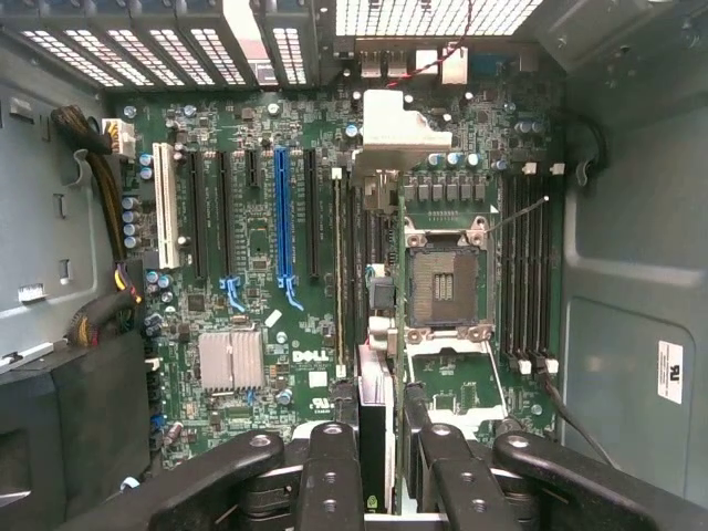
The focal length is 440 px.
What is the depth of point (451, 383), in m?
0.333
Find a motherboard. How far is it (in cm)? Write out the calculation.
Position in the image: (271, 257)
Endpoints: (145, 282), (559, 248)
Size in the image = √((559 - 145)² + (282 - 248)²) = 415 px
Physical size ≈ 30.6 cm
Depth = focal length × physical size / size in the image = 440 × 30.6 / 415 = 32.4 cm
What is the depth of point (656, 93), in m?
0.234
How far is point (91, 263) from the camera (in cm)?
28.3
